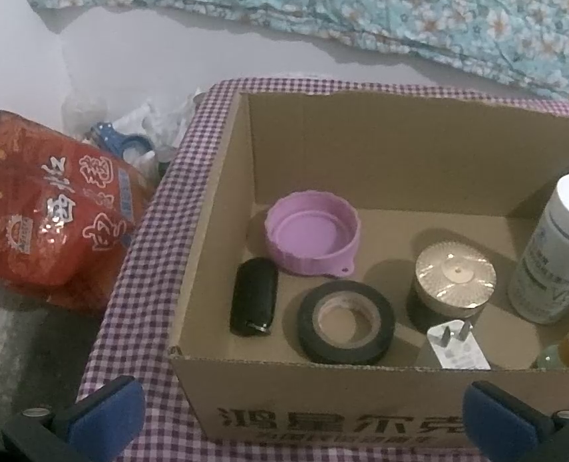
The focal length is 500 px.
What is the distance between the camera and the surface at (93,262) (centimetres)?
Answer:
74.7
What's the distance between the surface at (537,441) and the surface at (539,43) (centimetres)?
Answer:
101.7
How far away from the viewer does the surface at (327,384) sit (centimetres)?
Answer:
21.3
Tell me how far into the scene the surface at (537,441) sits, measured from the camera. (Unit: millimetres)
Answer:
90
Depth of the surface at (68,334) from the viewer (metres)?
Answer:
0.868
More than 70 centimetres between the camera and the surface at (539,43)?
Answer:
yes
